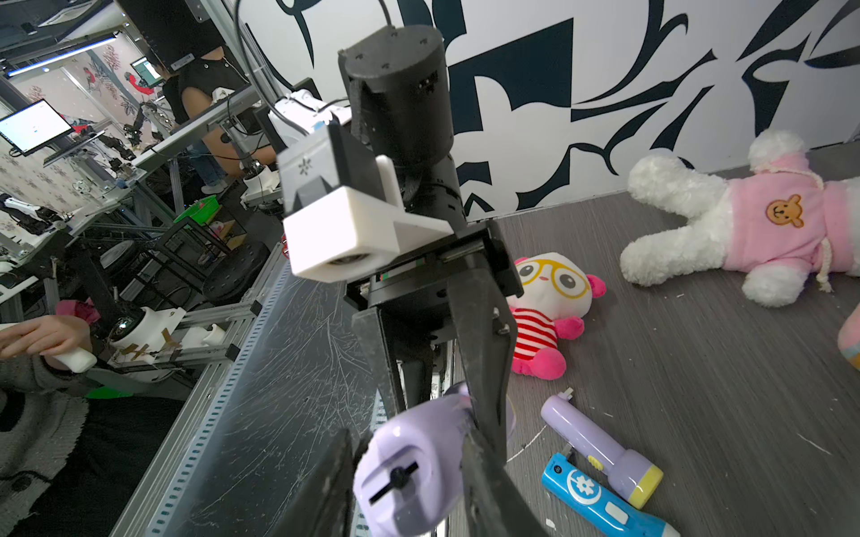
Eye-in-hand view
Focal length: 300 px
the round black pin at (397, 479) left/right from fingers - left by 0.6 centimetres
hand-cam up/down offset from the gripper axis to the round black pin at (397, 479) - down by 2.0 centimetres
